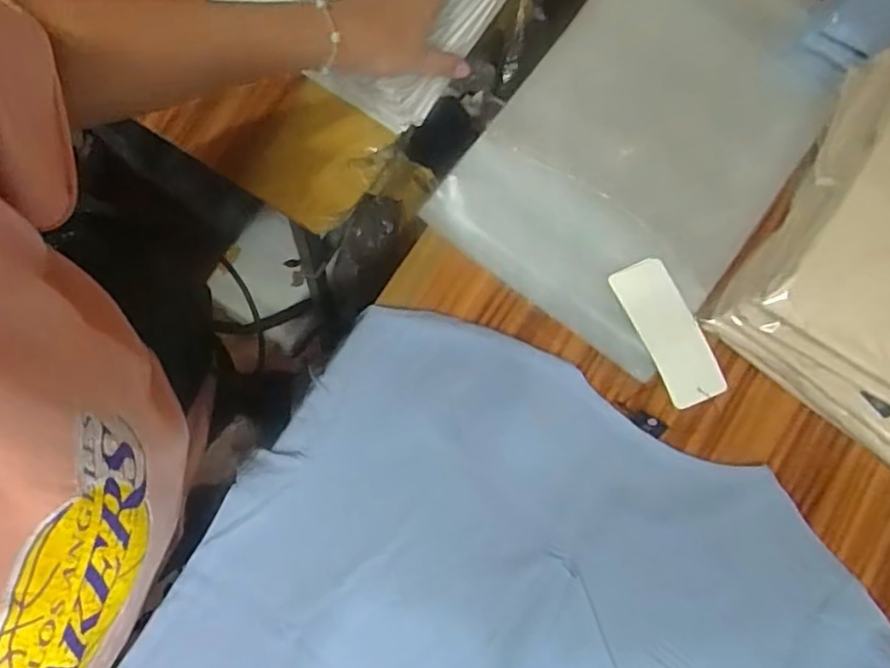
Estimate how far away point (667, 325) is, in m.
0.506
